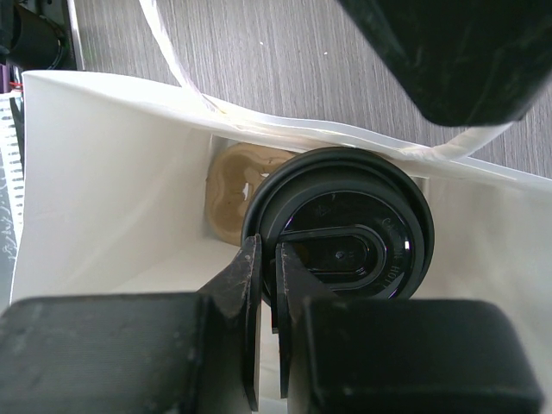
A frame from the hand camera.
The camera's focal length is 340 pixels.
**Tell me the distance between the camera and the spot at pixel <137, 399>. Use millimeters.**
29

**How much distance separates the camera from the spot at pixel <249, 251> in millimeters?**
124

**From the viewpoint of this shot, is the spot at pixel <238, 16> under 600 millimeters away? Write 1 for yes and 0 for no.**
1

